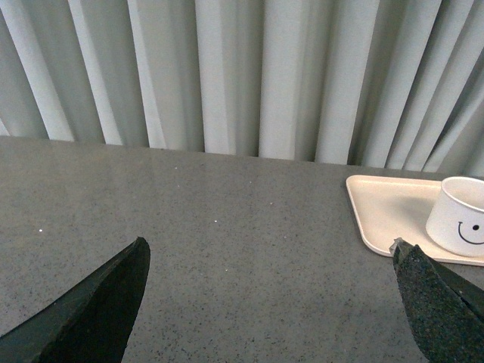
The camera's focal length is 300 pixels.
the mug at (454, 226) side relative to gripper (left/right) = Right
distance from camera to the mug at (454, 226) = 0.415 m
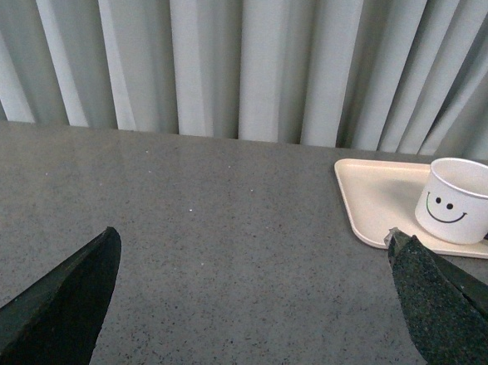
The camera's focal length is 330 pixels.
the mug at (451, 207) side relative to gripper (left/right) = Right
distance from camera to the mug at (451, 207) = 0.413 m
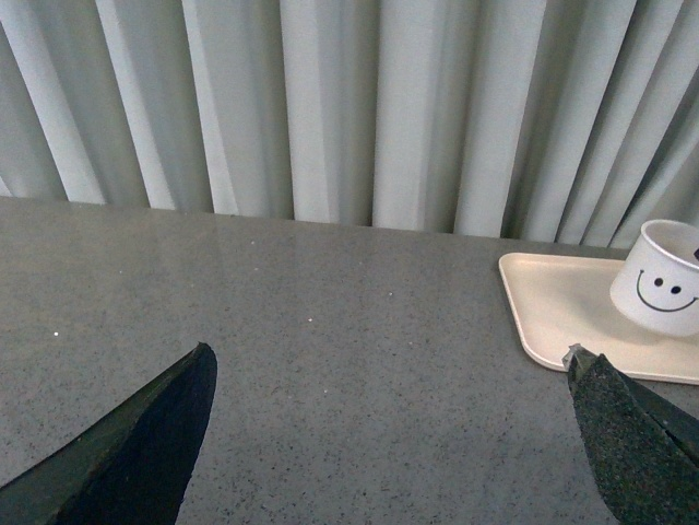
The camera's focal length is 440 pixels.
the mug at (653, 290) side relative to gripper (left/right) = Right
distance from camera to the mug at (653, 290) = 0.408 m
